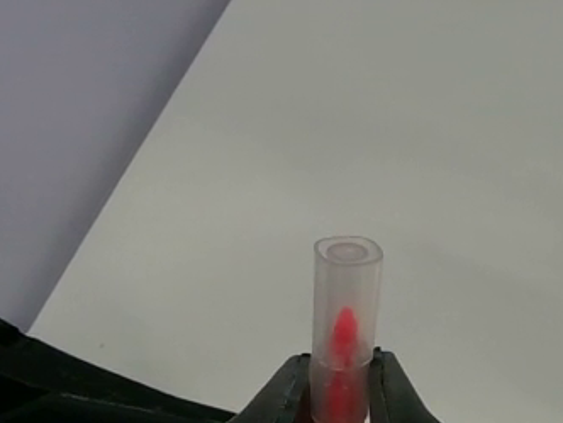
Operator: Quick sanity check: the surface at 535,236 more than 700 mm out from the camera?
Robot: no
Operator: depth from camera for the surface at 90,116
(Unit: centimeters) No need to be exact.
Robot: 64 cm
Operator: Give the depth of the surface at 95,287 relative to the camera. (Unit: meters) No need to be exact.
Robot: 0.59 m
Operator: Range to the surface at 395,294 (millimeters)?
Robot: 398 mm
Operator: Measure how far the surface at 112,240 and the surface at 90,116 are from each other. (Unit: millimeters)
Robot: 118 mm
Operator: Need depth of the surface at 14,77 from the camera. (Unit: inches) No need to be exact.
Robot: 23 in
